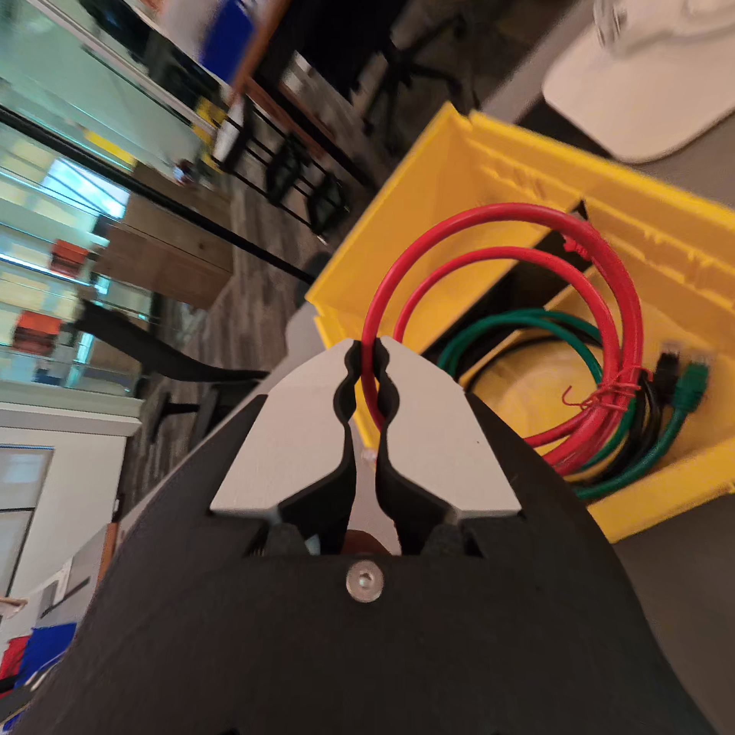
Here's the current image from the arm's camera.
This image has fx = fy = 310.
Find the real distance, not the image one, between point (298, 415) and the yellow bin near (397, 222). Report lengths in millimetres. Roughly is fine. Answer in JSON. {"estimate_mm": 270}
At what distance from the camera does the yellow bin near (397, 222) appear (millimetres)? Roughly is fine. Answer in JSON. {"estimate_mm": 302}
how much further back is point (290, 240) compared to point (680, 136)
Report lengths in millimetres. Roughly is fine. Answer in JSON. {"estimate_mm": 2129}
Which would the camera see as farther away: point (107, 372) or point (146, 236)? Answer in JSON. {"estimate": "point (107, 372)"}
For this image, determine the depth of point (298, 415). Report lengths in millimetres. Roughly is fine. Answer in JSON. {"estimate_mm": 86}
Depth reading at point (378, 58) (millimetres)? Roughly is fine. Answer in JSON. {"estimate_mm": 2045}
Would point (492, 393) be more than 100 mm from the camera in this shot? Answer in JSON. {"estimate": true}
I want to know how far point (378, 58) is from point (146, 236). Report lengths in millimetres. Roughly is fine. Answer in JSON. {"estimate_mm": 2156}
